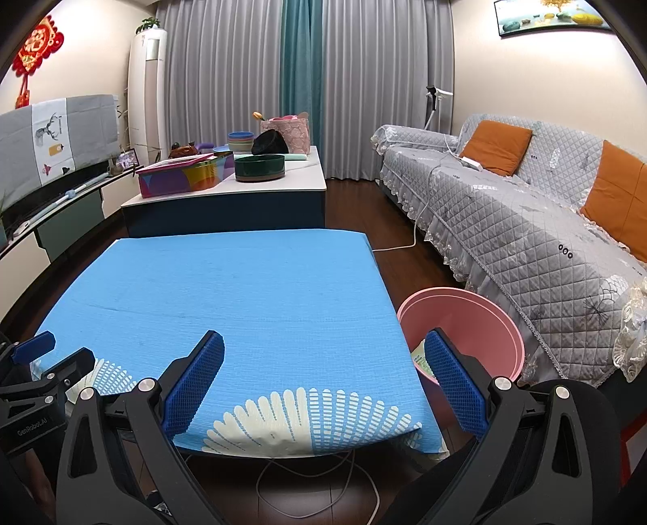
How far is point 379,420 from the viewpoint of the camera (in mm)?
214

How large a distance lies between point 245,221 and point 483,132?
1.653 metres

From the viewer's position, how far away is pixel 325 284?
1.364 ft

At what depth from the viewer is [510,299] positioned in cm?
55.0

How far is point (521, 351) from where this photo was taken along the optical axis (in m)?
0.304

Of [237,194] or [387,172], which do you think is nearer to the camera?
[237,194]

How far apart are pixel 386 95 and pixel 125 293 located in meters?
2.497

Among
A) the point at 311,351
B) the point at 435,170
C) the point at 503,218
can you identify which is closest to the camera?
the point at 311,351

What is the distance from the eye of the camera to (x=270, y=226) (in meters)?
0.592

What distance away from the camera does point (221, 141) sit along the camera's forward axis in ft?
6.779

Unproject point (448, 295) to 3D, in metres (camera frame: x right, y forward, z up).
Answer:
(0.255, 0.461, -0.062)

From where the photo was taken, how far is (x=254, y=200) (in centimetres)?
55.7

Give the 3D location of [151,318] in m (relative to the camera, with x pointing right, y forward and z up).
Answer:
(-0.276, 0.322, -0.086)

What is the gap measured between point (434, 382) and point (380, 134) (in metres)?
1.904

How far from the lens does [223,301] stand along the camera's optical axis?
371 mm

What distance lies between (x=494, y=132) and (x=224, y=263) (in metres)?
1.712

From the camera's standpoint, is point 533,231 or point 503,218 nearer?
point 533,231

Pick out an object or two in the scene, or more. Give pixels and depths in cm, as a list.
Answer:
- grey quilted sofa (526, 226): 49.1 cm
- pink bin (465, 323): 45.8 cm
